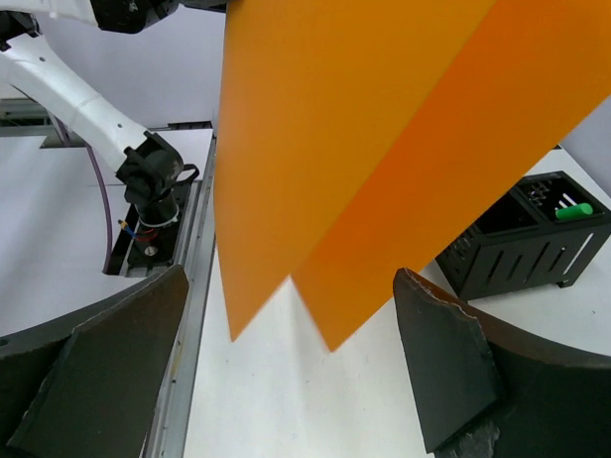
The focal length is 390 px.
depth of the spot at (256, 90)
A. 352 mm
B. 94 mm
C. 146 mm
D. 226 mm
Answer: D. 226 mm
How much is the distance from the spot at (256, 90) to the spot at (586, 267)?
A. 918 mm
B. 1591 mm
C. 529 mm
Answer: C. 529 mm
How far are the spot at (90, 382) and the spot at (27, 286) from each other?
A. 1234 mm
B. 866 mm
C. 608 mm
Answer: C. 608 mm
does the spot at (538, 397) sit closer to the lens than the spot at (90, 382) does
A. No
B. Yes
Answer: B. Yes
